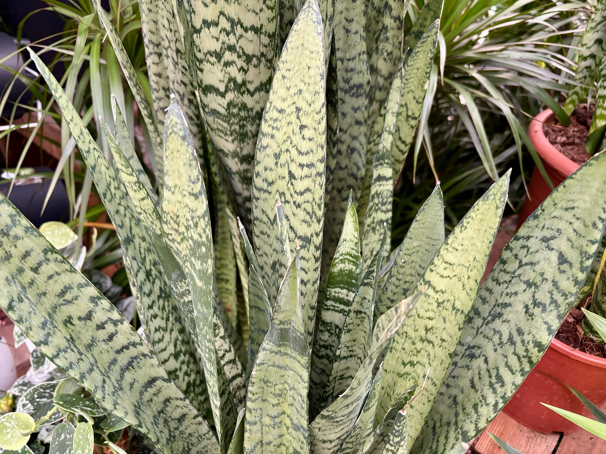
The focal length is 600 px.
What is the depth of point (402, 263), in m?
0.63
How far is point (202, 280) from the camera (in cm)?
48.4
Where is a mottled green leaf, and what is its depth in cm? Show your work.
Position in the image: (190, 240)
Edges: (171, 102), (222, 445)
Size in pixels = sqrt((222 - 171)^2 + (445 - 102)^2) = 347 px
Physical size ≈ 28.5 cm
Depth = focal length * physical size / size in pixels = 600 * 28.5 / 347 = 49.3 cm
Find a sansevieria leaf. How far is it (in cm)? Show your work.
Position in the image: (440, 308)
Edges: (380, 419), (508, 172)
Size in pixels = sqrt((508 - 380)^2 + (419 - 172)^2) = 278 px
Physical size ≈ 25.7 cm
Depth = focal length * physical size / size in pixels = 600 * 25.7 / 278 = 55.5 cm
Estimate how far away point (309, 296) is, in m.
0.59
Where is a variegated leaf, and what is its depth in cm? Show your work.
Position in the image: (138, 256)
Edges: (36, 55), (201, 409)
Size in pixels = sqrt((201 - 36)^2 + (409 - 55)^2) = 391 px
Physical size ≈ 36.7 cm
Depth = focal length * physical size / size in pixels = 600 * 36.7 / 391 = 56.3 cm
